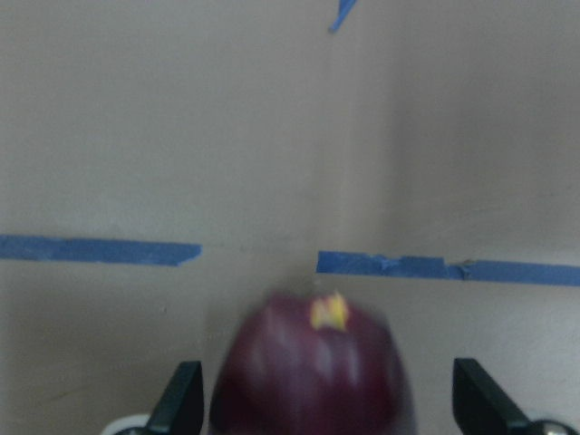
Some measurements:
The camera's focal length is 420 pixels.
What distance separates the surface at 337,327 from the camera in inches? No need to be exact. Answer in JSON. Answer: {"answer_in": 7}
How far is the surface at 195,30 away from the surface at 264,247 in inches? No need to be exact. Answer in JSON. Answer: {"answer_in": 4}
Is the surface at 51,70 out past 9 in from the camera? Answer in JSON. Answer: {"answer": false}
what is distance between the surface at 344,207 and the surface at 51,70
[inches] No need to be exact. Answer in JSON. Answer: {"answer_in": 5}
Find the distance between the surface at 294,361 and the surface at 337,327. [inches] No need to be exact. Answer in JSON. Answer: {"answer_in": 1}
